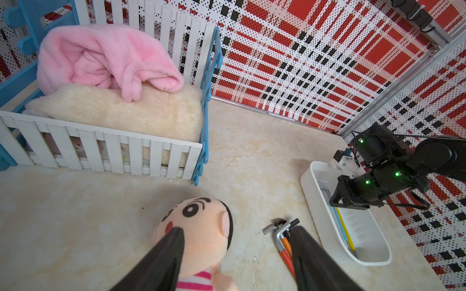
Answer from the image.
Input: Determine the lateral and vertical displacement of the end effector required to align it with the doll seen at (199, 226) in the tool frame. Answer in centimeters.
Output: You'd move 4.5 centimeters left and 9.2 centimeters down.
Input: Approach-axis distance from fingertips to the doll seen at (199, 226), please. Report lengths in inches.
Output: Approx. 3.0 inches.
